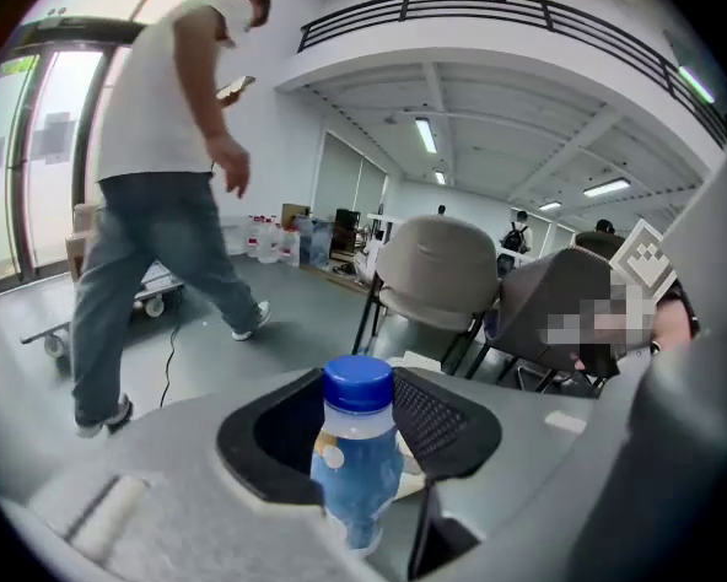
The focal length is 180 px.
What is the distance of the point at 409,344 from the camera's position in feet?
3.992

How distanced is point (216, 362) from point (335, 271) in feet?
8.284

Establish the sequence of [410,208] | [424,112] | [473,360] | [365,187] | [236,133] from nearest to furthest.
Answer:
[473,360]
[236,133]
[424,112]
[365,187]
[410,208]

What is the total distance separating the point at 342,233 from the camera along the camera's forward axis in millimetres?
3786

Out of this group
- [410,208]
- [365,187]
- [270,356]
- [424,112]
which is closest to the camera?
[270,356]

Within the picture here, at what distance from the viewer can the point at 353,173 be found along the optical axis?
4046 mm

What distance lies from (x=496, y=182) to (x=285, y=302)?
609.0 centimetres

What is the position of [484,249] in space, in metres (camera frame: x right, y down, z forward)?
(0.308, -0.101, 0.420)

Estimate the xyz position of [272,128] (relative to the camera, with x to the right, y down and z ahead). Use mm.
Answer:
(-1259, -2248, 1863)

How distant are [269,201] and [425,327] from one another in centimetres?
266.3

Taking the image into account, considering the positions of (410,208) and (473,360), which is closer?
(473,360)

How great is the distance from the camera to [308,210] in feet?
10.170

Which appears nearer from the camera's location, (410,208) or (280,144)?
(280,144)

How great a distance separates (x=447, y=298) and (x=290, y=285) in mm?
1491

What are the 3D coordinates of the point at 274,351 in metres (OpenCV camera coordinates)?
(-0.473, 0.331, 0.914)

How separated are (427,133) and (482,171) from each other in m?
2.599

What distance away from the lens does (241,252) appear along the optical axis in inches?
85.05

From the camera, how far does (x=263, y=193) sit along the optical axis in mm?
2248

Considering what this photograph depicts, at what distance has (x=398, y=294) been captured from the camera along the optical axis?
797 mm

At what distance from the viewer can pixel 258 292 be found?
1425mm

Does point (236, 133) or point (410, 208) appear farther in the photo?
point (410, 208)

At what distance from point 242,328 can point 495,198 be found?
699.5cm

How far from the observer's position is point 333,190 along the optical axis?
3.666 m
